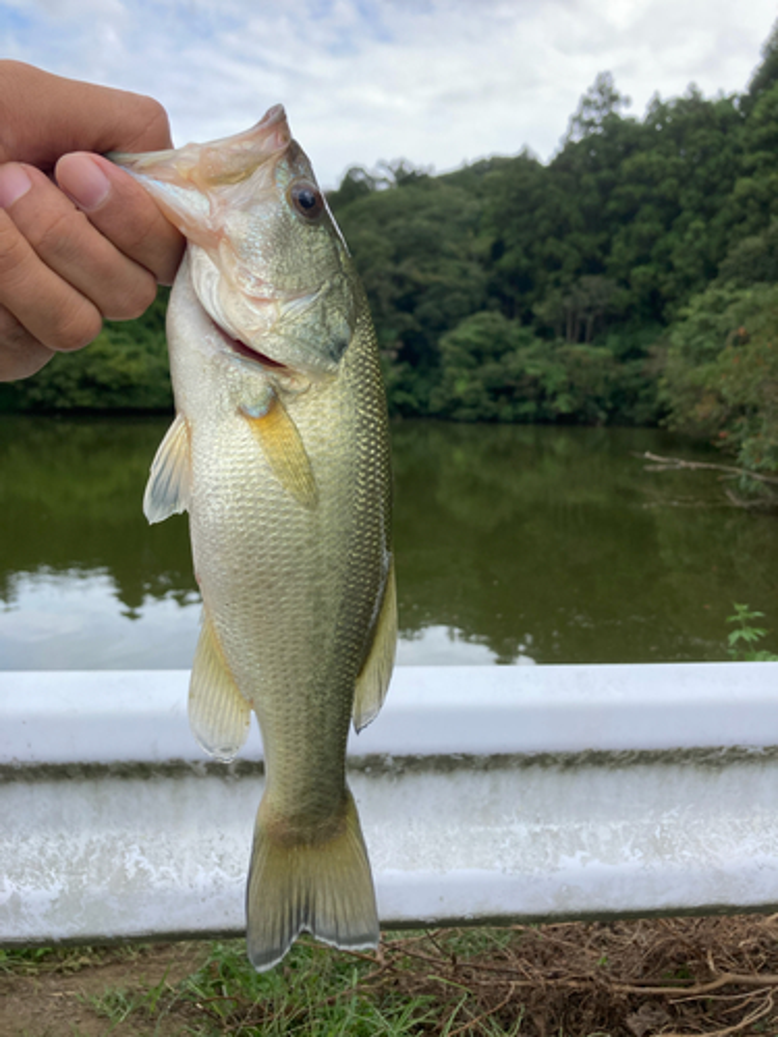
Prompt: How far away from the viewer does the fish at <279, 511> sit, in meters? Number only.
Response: 0.357

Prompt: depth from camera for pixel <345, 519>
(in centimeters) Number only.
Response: 36.4

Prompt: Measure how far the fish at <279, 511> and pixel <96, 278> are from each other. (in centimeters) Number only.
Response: 9.8

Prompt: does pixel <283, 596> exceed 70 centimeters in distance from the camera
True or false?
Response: false

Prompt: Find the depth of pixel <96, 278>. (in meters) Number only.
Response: 0.383

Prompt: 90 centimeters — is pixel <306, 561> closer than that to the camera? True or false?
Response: true

